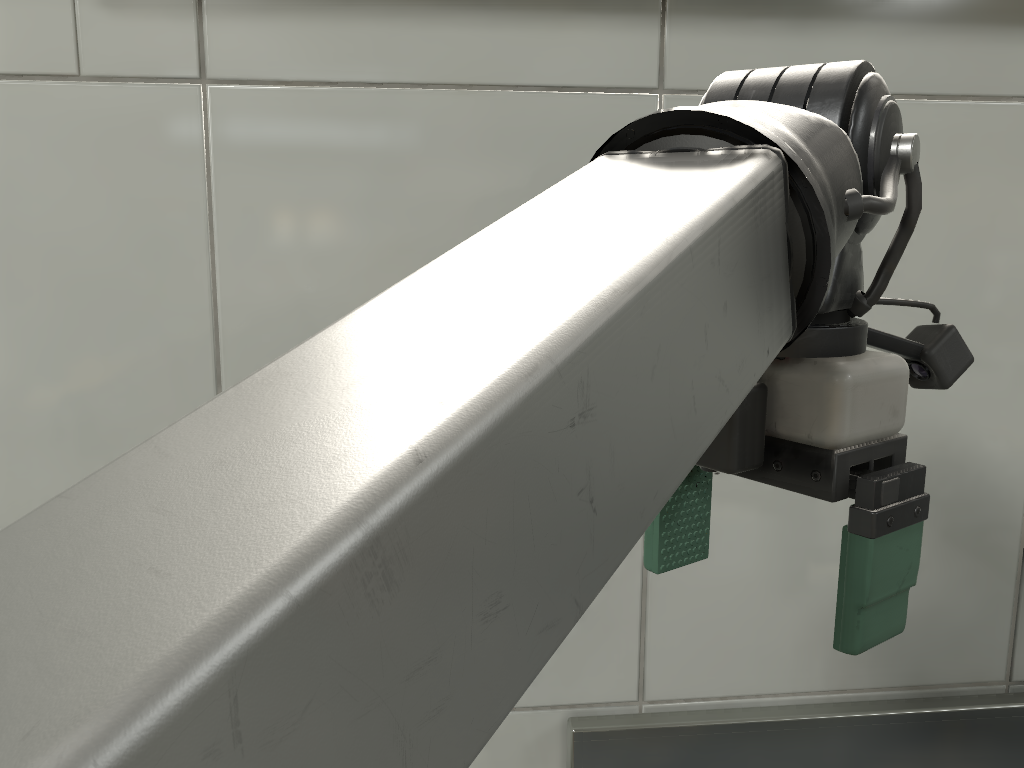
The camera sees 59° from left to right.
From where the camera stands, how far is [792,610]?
0.699 m

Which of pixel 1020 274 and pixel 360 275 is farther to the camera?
pixel 1020 274

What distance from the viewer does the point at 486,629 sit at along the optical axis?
0.550ft

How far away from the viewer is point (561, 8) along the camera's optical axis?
602 mm

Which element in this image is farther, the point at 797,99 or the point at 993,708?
the point at 993,708

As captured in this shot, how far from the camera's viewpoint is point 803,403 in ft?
1.161

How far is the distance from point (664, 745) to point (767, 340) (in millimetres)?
498

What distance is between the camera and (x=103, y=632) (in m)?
0.122

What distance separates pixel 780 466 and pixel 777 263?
0.115 m

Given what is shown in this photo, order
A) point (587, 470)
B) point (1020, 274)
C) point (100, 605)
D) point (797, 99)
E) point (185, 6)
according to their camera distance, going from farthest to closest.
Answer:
1. point (1020, 274)
2. point (185, 6)
3. point (797, 99)
4. point (587, 470)
5. point (100, 605)

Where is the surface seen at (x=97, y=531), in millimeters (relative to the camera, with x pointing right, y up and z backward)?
(-67, -24, -147)

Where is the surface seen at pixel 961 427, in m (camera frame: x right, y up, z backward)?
(0.341, -0.033, -0.688)

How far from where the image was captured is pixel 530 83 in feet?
1.996

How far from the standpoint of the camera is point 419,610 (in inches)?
5.93

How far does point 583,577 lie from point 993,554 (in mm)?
635

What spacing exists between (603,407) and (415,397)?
4.7 centimetres

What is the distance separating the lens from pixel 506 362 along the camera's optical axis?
0.571 ft

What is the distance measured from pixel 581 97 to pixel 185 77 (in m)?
0.259

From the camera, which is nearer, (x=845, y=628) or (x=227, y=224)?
(x=845, y=628)

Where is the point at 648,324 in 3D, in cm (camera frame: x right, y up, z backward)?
(3.2, 1.4, -21.0)

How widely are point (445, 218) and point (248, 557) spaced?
1.659ft

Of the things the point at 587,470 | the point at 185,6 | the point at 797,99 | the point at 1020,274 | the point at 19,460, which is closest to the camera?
the point at 587,470

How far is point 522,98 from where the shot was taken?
61.0 centimetres
